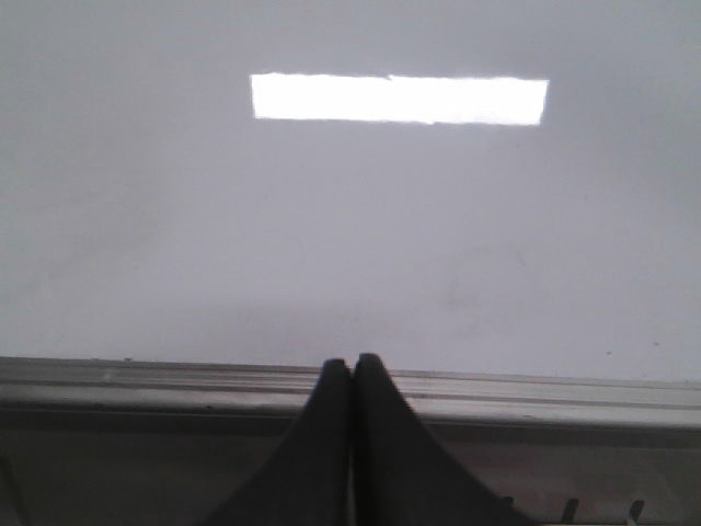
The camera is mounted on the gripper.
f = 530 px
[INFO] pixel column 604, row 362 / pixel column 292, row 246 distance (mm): 146
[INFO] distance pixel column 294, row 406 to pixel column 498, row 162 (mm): 144
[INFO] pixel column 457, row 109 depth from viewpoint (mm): 257
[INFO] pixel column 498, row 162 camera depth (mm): 252
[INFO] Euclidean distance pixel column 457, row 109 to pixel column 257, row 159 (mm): 98
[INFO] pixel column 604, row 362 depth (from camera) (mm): 236
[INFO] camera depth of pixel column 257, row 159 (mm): 250
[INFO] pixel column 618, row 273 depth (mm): 243
